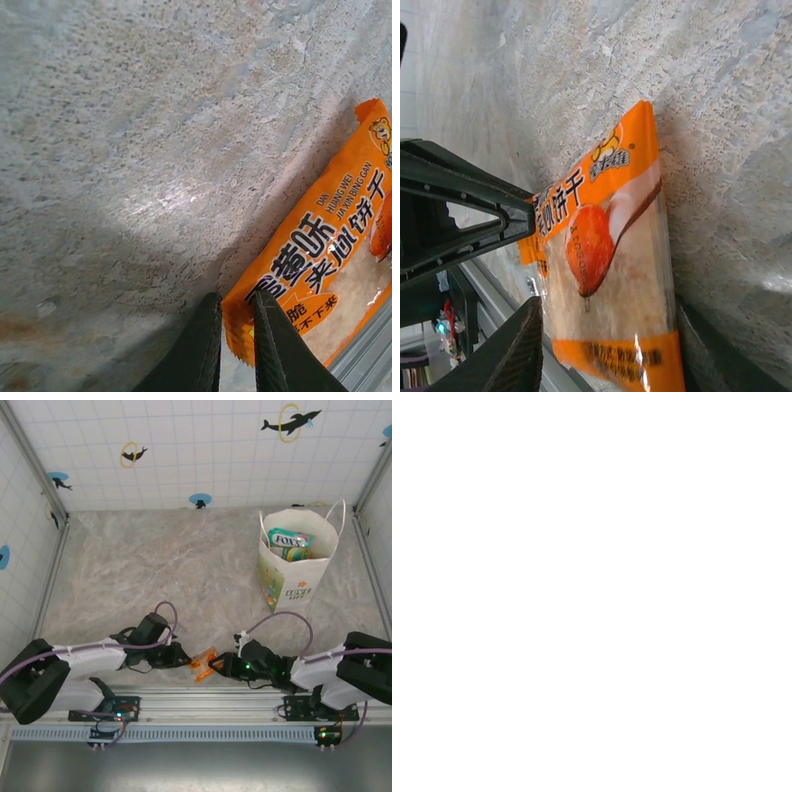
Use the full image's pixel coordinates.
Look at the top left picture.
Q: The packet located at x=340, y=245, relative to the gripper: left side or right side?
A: right
